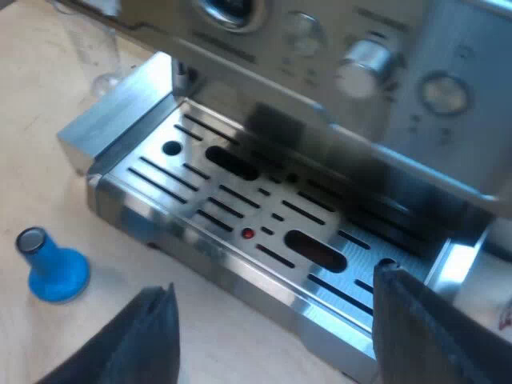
| the blue tamper measured width | 4.4 centimetres |
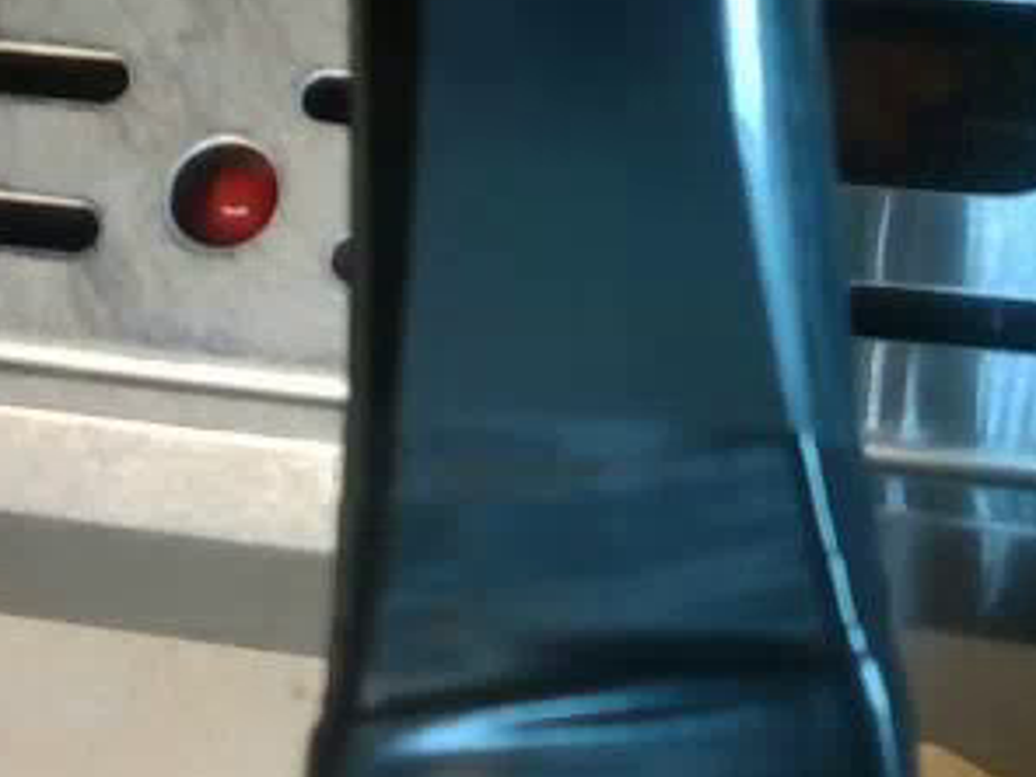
| the red button measured width | 1.1 centimetres |
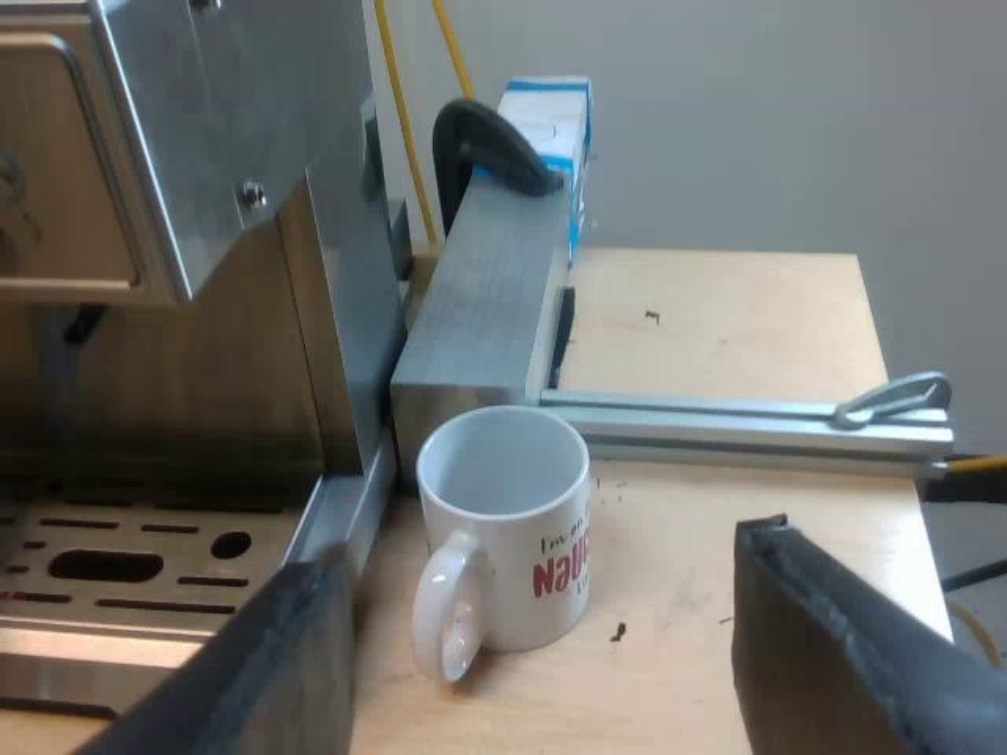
| the white mug measured width | 7.4 centimetres |
